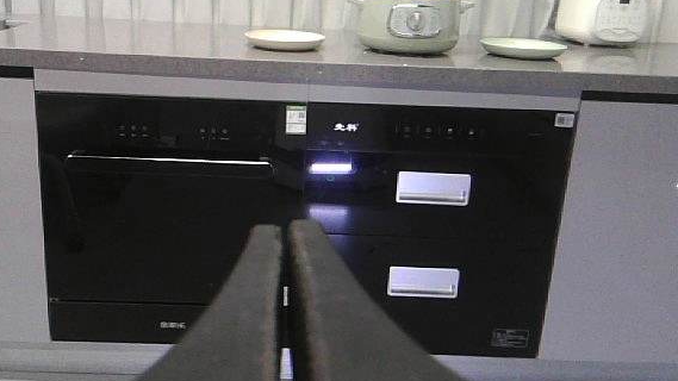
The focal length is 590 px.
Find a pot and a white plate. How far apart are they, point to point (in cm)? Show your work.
Pot: pixel (396, 24), depth ≈ 133.3 cm
White plate: pixel (517, 48), depth ≈ 137.0 cm
Offset across the image ≈ 29.1 cm
Depth offset = 137.0 - 133.3 = 3.7 cm
Total distance = sqrt(offset across the image^2 + depth offset^2) = sqrt(29.1^2 + 3.7^2) = 29.3 cm
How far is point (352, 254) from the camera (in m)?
1.374
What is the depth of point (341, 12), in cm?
184.9
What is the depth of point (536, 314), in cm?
141.6
